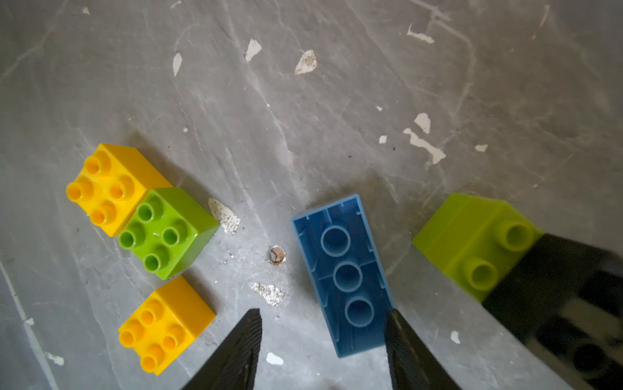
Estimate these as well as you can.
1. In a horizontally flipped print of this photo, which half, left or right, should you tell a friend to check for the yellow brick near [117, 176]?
right
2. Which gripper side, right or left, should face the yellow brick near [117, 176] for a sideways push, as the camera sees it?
left
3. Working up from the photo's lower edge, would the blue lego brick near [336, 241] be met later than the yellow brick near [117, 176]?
no
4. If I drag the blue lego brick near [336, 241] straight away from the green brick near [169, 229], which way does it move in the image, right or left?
right
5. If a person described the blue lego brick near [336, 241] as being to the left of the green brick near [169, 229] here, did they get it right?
no
